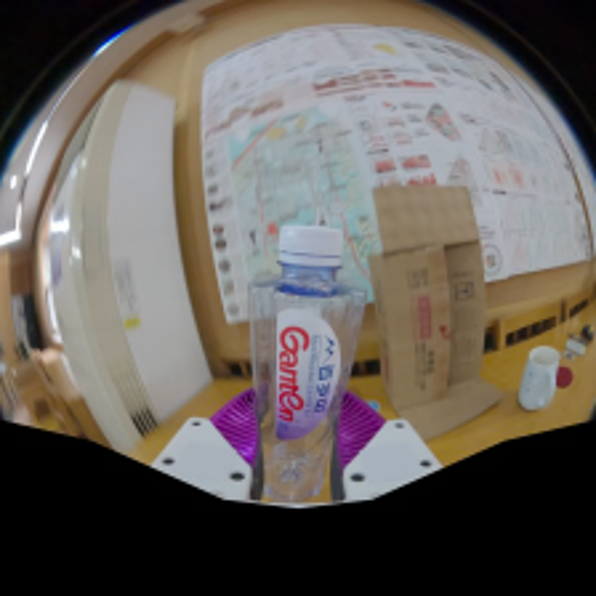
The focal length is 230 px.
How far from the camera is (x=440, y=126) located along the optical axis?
41.7 centimetres

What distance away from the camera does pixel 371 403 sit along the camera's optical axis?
43.8 cm

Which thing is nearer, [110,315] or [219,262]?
[110,315]

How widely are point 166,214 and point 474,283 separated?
81.4cm

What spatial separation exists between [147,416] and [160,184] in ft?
2.179

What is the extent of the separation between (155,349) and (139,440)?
0.251 m

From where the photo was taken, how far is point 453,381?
15.55 inches

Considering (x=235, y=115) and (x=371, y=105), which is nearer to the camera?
(x=371, y=105)

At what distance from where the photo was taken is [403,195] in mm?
332

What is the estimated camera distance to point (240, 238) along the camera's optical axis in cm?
63.8

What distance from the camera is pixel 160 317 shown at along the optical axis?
542 millimetres

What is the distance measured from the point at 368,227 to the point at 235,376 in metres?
0.639

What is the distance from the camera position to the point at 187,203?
676 mm

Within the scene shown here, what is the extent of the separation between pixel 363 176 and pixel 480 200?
33.5 cm

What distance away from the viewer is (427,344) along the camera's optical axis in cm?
35.1

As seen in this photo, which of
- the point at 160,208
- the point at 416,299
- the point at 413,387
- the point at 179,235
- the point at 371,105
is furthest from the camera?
the point at 179,235

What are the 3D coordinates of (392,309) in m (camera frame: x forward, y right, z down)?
(0.359, 0.154, 0.021)

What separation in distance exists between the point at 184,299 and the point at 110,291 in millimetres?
262

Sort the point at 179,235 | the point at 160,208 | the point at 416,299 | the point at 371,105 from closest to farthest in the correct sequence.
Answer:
the point at 416,299 < the point at 371,105 < the point at 160,208 < the point at 179,235

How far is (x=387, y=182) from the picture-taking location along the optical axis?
1.660 ft

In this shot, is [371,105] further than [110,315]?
Yes

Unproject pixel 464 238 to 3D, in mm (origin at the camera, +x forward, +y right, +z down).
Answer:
(329, 298, -106)

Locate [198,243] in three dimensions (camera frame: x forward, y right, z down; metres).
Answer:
(0.685, -0.320, -0.172)
